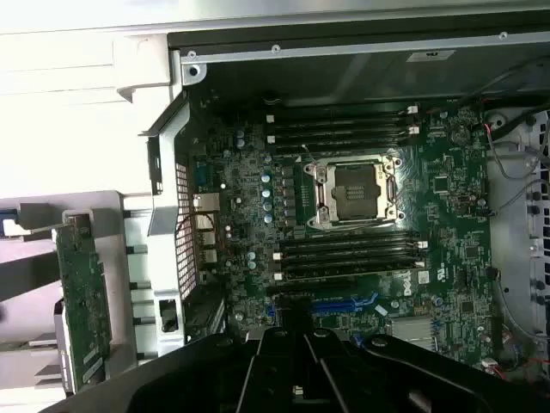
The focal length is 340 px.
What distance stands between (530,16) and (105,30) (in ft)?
1.25

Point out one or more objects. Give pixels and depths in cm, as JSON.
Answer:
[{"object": "empty processor socket", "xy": [357, 194], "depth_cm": 35.0}, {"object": "gpu", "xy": [83, 301], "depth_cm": 30.9}, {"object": "motherboard", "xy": [446, 215], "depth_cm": 35.4}]

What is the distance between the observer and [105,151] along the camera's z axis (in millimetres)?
366

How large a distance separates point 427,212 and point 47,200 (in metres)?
0.41

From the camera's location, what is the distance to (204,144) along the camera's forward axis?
1.059 feet

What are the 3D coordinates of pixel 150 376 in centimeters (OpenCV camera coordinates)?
(-3.1, 4.2, 8.5)

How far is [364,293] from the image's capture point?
0.36 m

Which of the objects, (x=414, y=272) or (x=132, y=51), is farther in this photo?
(x=414, y=272)

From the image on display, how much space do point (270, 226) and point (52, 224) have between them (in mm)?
236

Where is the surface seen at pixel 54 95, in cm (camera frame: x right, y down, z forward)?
(-23.8, -12.5, 36.3)

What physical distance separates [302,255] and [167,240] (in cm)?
17.8

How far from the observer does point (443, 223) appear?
354mm

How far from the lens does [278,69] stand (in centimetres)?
23.8

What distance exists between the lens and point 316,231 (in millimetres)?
352

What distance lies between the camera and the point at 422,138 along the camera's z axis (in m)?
0.35

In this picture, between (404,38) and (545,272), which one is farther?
(545,272)

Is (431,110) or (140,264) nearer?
(431,110)

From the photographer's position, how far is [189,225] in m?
0.31
